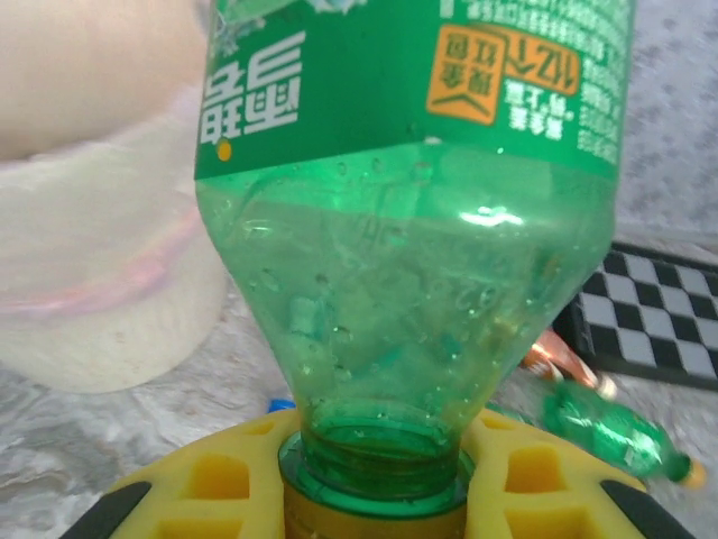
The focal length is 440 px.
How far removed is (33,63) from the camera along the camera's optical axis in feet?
1.165

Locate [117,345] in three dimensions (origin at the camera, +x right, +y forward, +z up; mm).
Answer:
(-183, 323, -55)

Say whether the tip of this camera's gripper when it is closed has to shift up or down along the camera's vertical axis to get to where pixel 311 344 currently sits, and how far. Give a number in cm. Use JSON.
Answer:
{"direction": "up", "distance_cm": 2.5}

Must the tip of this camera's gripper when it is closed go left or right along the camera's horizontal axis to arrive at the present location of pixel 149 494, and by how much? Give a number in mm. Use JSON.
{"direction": "left", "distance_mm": 31}

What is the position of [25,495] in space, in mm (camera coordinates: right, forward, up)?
(-273, 351, -182)

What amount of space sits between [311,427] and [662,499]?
0.551 metres

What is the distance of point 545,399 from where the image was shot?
0.474 meters

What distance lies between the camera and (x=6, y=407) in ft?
1.250

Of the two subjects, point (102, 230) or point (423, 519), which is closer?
point (423, 519)

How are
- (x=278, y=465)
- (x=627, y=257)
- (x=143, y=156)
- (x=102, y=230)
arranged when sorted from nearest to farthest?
(x=278, y=465) → (x=143, y=156) → (x=102, y=230) → (x=627, y=257)

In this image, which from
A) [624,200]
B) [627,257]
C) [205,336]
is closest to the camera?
[205,336]

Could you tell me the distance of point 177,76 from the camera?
0.352m

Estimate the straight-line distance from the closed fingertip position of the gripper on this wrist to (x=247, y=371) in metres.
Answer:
0.375

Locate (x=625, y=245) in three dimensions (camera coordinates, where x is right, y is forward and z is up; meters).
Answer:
(0.360, 0.603, 0.034)

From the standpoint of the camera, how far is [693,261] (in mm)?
616

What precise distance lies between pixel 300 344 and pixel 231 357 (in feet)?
1.351

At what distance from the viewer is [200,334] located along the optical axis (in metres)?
0.422

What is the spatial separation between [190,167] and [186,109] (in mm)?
34

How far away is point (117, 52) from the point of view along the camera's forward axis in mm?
360

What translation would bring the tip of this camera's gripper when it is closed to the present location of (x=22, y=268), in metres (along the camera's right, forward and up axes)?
(-0.162, 0.112, 0.036)

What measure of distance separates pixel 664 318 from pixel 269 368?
48.3 centimetres

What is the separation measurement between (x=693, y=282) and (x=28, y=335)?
730mm

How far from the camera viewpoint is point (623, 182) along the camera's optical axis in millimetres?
640

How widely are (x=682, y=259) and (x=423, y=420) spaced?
2.304ft

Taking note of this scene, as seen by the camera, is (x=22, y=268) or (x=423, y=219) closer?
(x=423, y=219)

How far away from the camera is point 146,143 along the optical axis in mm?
187

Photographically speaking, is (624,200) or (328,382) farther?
(624,200)
